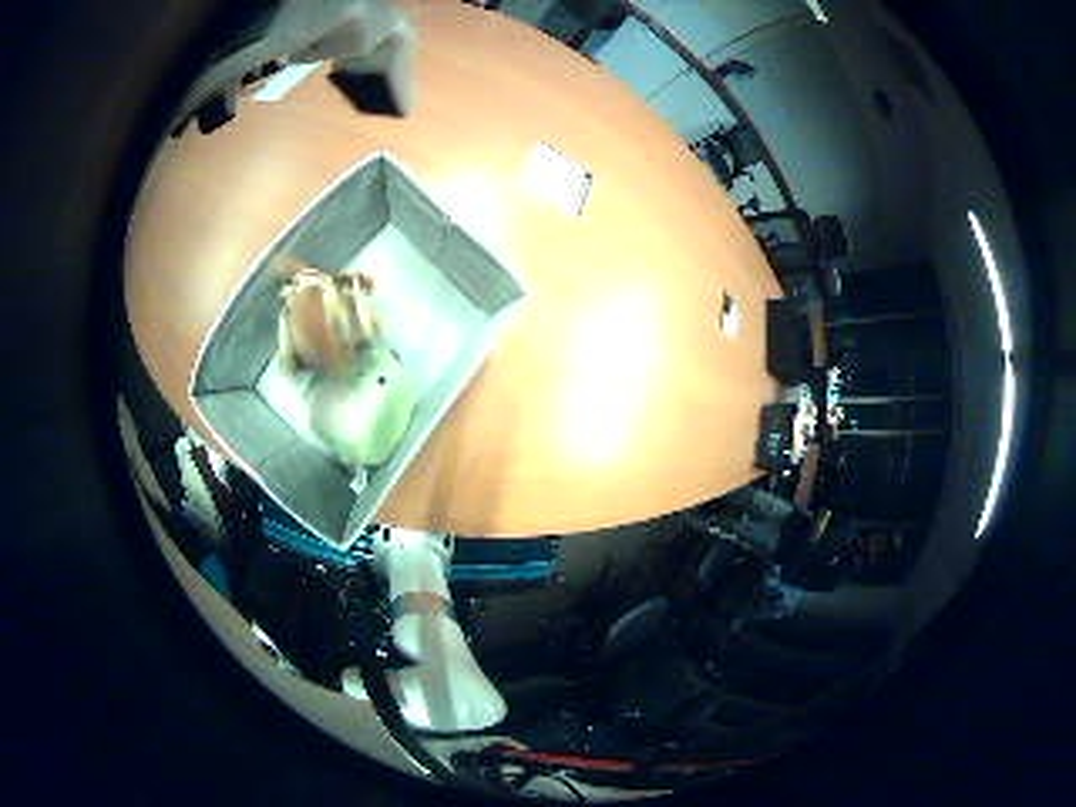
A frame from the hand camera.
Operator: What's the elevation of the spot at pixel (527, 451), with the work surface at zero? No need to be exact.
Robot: approx. 0cm
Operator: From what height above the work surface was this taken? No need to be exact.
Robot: approx. 40cm
